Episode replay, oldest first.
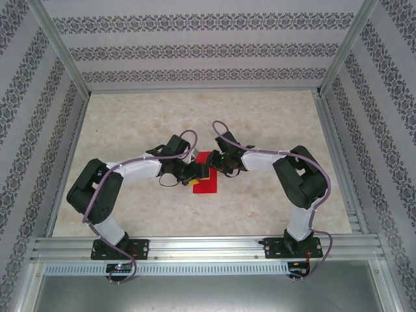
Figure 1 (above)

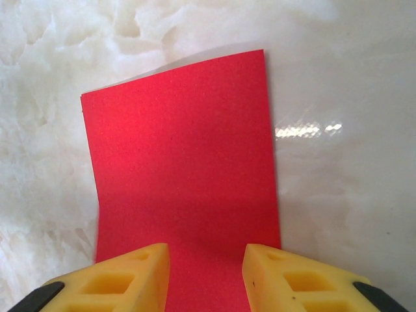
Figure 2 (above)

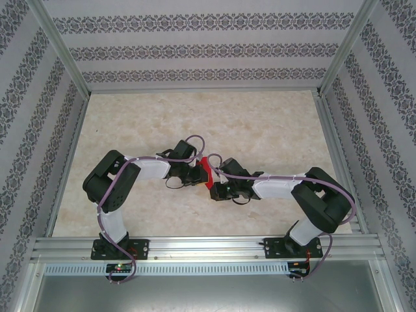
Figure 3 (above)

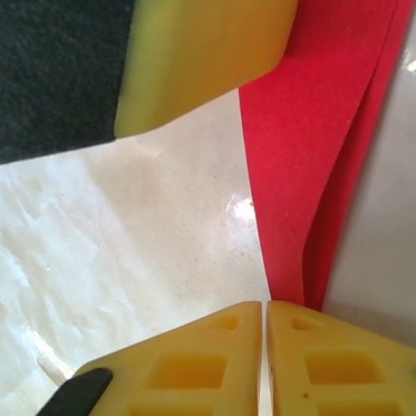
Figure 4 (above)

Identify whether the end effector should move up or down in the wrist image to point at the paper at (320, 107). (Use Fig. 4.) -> Up
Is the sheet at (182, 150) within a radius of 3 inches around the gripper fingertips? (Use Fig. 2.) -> Yes
